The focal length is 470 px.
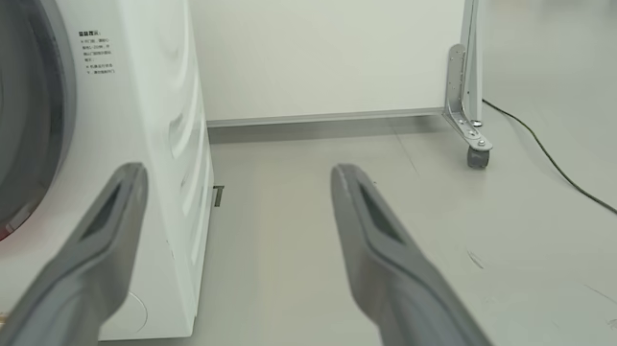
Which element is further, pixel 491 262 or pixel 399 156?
pixel 399 156

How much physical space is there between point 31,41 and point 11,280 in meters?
0.349

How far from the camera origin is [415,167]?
1099mm

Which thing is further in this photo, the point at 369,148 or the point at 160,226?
the point at 369,148

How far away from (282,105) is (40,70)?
0.801 m

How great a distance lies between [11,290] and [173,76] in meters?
0.356

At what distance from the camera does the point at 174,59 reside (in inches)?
24.56

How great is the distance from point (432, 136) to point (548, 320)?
58.3 cm

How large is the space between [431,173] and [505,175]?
142 millimetres

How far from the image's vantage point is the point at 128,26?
1.388 ft

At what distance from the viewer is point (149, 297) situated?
0.603 meters

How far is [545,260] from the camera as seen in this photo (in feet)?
2.739

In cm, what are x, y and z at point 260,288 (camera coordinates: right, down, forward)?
(-8.1, 18.4, 77.5)

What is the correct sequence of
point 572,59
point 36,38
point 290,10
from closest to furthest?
1. point 36,38
2. point 290,10
3. point 572,59

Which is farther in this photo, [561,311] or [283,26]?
[283,26]

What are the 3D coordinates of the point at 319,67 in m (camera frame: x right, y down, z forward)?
(0.020, -0.248, 1.122)

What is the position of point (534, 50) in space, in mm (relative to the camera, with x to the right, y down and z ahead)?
(762, -426, 1755)

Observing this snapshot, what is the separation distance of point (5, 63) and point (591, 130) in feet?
4.046

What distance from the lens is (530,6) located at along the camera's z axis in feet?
7.697

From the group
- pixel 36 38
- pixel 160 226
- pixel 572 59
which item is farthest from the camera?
pixel 572 59

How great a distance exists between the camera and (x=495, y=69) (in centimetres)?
160.5

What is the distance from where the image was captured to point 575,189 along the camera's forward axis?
1.010 m

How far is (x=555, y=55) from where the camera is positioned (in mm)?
1707
